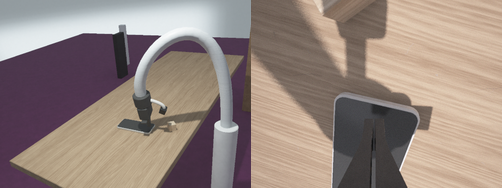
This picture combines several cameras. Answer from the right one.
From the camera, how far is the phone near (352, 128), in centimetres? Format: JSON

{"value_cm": 11.6}

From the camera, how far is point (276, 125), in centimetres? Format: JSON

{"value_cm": 14.2}

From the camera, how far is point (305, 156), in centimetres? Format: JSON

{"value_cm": 15.6}

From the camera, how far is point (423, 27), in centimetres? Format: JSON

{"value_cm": 8.2}

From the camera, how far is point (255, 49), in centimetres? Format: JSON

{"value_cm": 10.8}

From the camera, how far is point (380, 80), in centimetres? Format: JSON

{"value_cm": 10.1}

